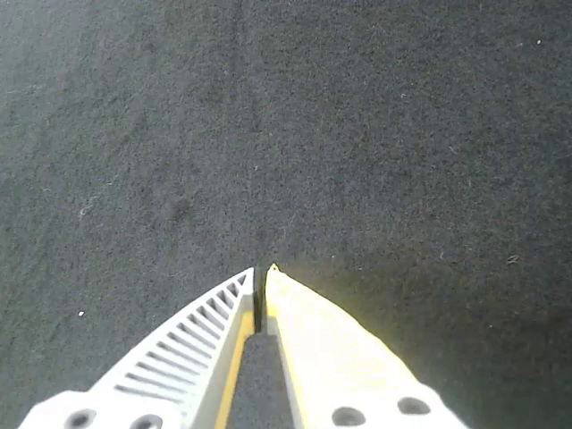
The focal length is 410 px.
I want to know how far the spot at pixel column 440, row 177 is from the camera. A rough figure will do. The camera is 7 inches from the spot at pixel column 440, row 177.
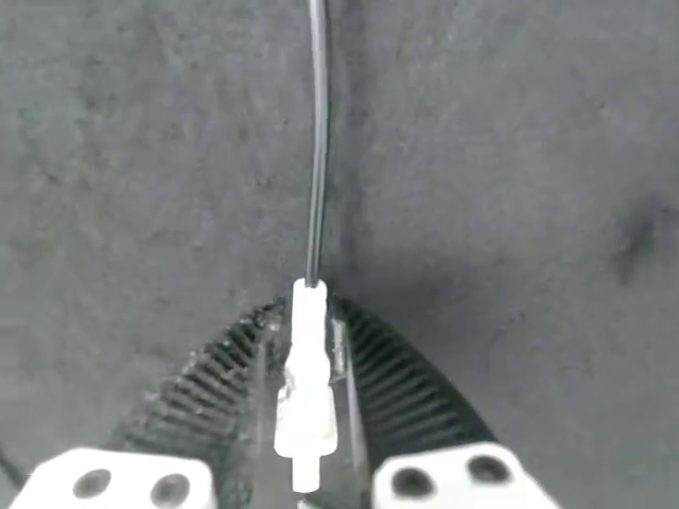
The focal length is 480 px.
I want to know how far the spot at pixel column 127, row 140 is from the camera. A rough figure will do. The camera is 4 inches from the spot at pixel column 127, row 140.
